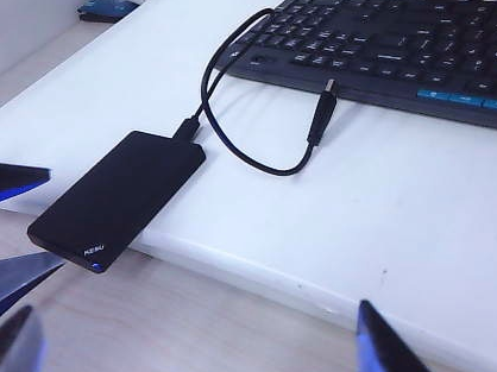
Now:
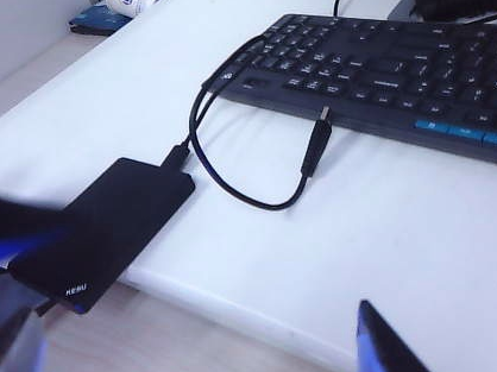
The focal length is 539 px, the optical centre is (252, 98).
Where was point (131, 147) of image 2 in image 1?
[142, 123]
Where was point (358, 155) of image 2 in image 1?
[363, 124]
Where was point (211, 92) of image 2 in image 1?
[218, 69]
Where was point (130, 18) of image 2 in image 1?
[137, 4]
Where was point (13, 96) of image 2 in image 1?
[24, 81]
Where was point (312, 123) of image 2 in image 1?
[317, 95]
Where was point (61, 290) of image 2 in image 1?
[79, 251]
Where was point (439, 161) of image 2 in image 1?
[441, 127]
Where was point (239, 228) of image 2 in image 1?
[249, 193]
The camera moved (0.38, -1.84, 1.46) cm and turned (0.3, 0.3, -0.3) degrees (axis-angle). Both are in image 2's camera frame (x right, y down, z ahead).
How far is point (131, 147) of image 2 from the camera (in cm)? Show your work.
Match in image 1: (142, 123)
Lens distortion: small
Without the rotation = (142, 123) rotated by (-0.3, -0.3, 0.3) degrees = (139, 125)
Shift in y = 125 - 147 = -22 px
Pixels from centre = 125 - 98 = 27 px
Depth = (focal length * move down - pixels from centre * move ahead) / shift = (539 * (-1.84) - 27 * 1.46) / (-22) = (-991.76 - 39.42) / (-22) = -1031.18 / (-22) = 46.9 cm
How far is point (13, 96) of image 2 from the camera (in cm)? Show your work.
Match in image 1: (24, 81)
Lens distortion: small
Without the rotation = (24, 81) rotated by (-0.3, -0.3, 0.3) degrees = (21, 83)
Shift in y = 83 - 96 = -13 px
Pixels from centre = 83 - 98 = -15 px
Depth = (focal length * move down - pixels from centre * move ahead) / shift = (539 * (-1.84) - (-15) * 1.46) / (-13) = (-991.76 - (-21.9)) / (-13) = -969.86 / (-13) = 74.6 cm
